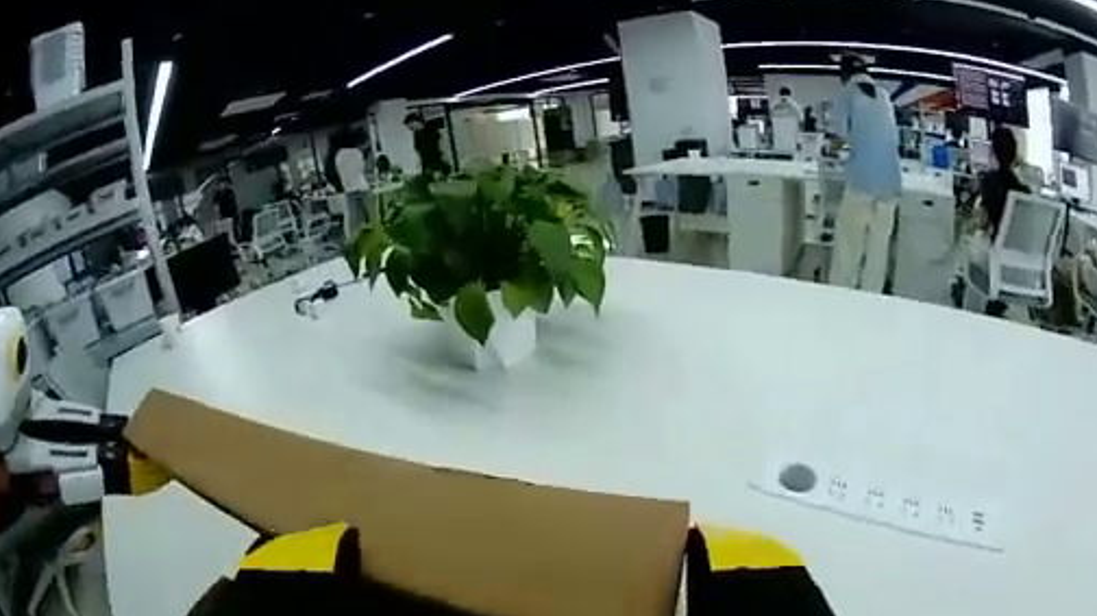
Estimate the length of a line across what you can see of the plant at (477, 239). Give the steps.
Physical size ≈ 18.4 cm
Opposite edges: (470, 176), (489, 330)
Apparent size = √((489 − 470)² + (330 − 176)²) = 155 px
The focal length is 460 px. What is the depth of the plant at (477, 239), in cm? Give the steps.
Distance from the camera = focal length × physical size / apparent size = 460 × 18.4 / 155 = 54.6 cm
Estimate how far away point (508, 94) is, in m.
5.612
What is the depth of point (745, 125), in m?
4.439
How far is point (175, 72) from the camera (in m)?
3.000
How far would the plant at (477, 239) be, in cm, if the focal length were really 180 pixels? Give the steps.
Distance from the camera = focal length × physical size / apparent size = 180 × 18.4 / 155 = 21.4 cm
